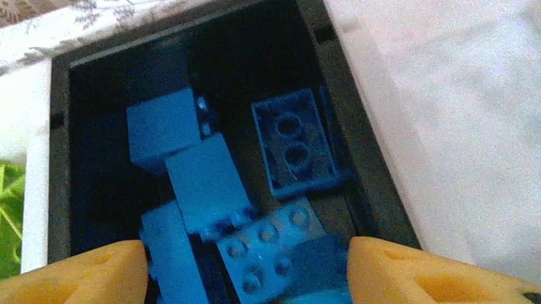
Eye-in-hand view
Moving sideways, through which edge could the black bin at pixel (57, 174) leave the frame after the shorter trip: right or left? Format: JSON
Answer:
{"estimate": "left"}
Would the centre of the photo get closer to the black bin at pixel (57, 174) if the black bin at pixel (57, 174) were nudged slightly rightward? Format: JSON
Answer:
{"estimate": "yes"}
